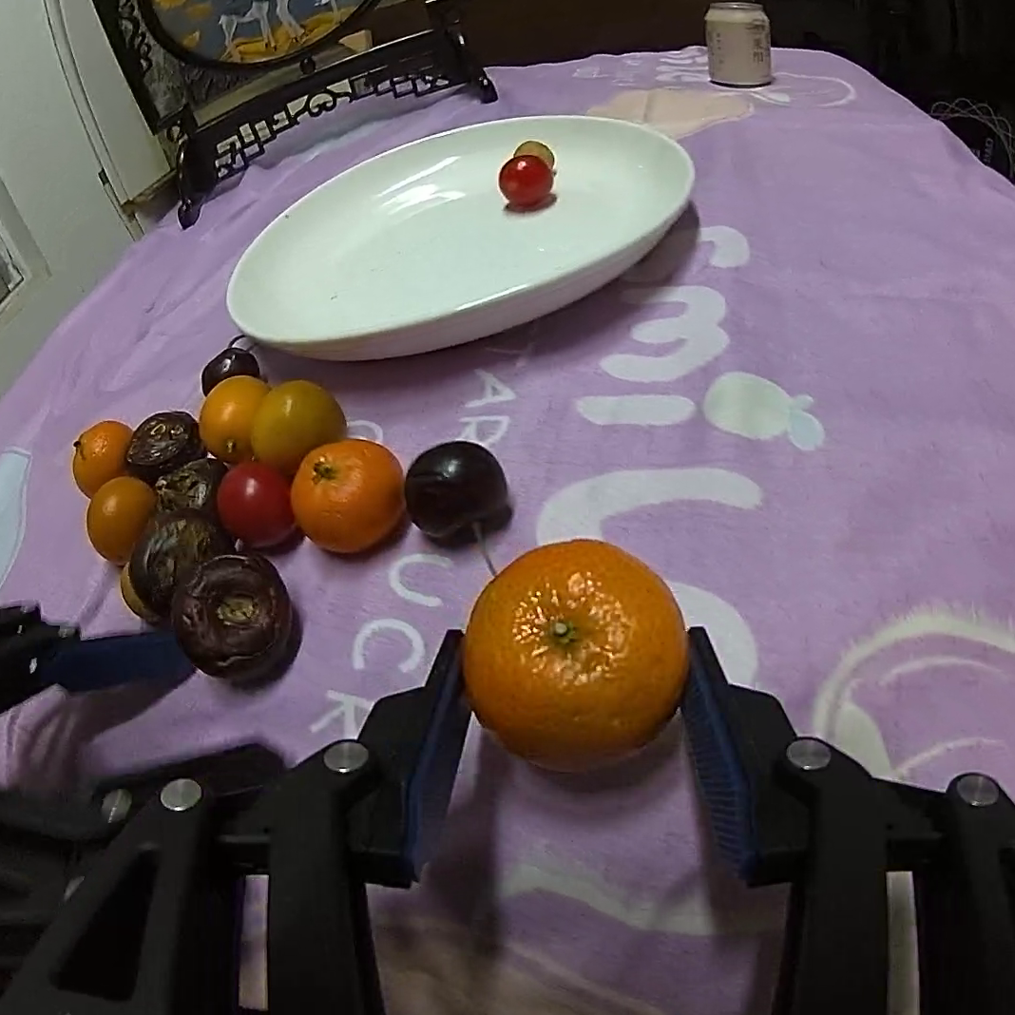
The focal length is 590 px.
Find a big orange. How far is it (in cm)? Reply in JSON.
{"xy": [575, 650], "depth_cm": 10.0}
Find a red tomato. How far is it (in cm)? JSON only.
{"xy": [253, 491], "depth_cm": 17.8}
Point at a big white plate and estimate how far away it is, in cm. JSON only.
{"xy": [406, 256], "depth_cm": 29.9}
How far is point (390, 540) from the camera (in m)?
0.188
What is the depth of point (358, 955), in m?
0.044
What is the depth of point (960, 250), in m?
0.236
